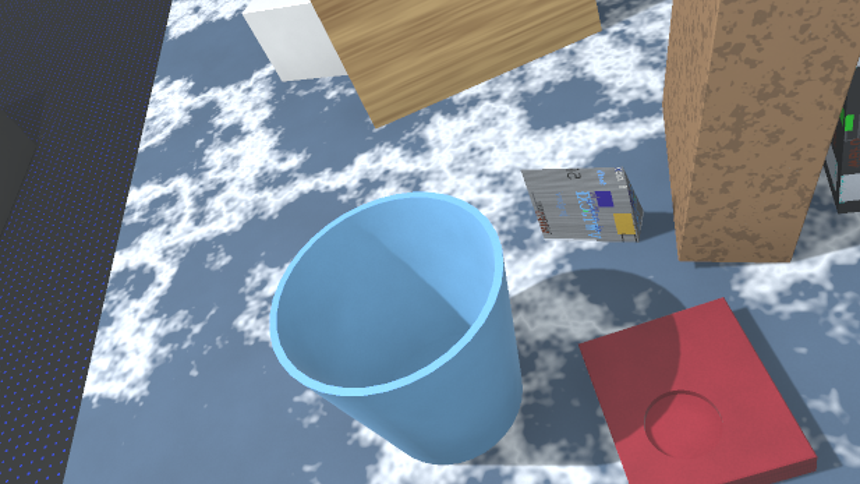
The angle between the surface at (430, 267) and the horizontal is 80°.
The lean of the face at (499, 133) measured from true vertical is 90°.
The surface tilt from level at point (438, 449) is 81°.
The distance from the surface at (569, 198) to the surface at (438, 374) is 0.13 meters.
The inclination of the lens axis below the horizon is 44°.
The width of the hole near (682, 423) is 0.03 meters.
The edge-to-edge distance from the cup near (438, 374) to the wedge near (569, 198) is 0.05 meters.
